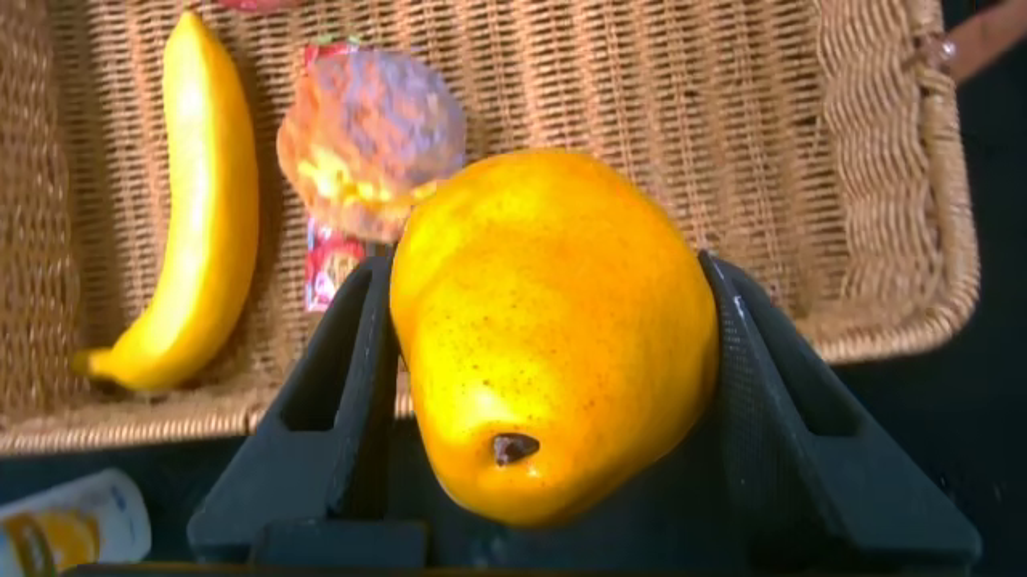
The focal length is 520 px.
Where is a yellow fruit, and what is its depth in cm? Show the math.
Pixel: (172, 338)
Edge pixels: (142, 389), (235, 71)
Apparent span = √((235 − 142)² + (389 − 71)²) = 331 px
True span ≈ 15.8 cm
Depth = focal length × true span / apparent span = 520 × 15.8 / 331 = 24.8 cm
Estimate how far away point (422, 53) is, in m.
0.257
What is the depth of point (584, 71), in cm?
25.1
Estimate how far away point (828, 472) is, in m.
0.076
